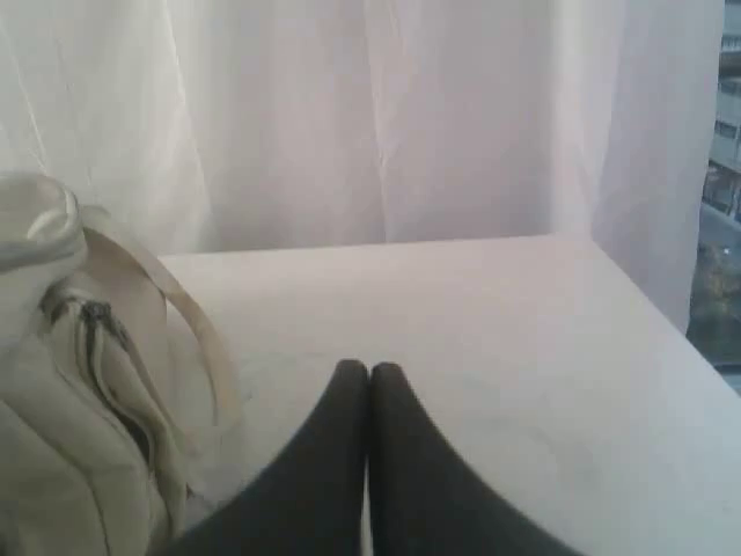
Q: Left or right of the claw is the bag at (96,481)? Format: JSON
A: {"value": "left"}
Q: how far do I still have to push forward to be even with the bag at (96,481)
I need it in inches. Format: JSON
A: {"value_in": 4.1}
